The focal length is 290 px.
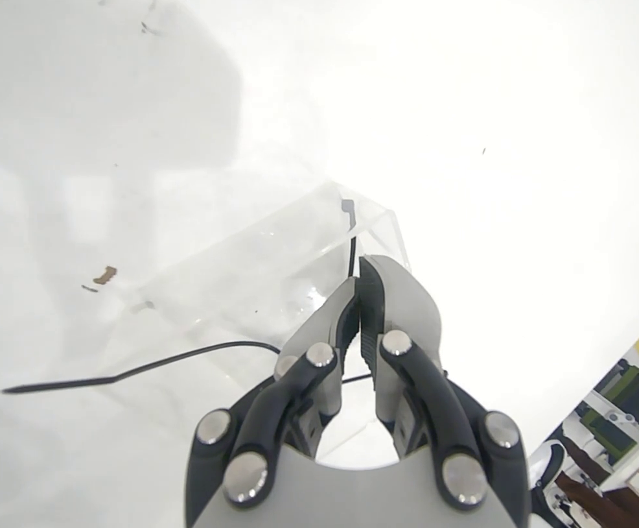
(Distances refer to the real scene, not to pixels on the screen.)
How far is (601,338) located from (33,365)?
0.438 meters

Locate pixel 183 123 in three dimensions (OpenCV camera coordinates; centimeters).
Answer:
(-4.2, -4.4, 10.0)

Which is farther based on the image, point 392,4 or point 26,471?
point 26,471

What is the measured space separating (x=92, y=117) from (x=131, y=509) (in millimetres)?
189

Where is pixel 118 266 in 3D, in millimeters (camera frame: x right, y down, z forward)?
(-69, 1, 113)

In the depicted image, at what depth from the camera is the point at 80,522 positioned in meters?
0.158

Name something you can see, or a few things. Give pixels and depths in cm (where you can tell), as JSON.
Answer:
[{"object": "white counter", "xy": [504, 80], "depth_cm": 12.3}, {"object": "clear block", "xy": [230, 275]}, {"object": "zip tie", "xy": [62, 384]}]

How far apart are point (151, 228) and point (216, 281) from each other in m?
0.029

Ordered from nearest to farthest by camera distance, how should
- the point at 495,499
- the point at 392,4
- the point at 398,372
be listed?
1. the point at 495,499
2. the point at 398,372
3. the point at 392,4

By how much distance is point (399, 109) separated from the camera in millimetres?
116

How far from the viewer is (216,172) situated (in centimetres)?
10.9

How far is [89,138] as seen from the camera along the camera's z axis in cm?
9.6

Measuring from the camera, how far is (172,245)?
11.5 centimetres

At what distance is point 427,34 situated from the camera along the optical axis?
0.352ft

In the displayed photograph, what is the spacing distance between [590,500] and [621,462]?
2.896 ft

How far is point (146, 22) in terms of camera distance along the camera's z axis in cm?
8.9

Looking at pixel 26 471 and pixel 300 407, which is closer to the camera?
pixel 300 407

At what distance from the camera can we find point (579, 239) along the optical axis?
18.7cm
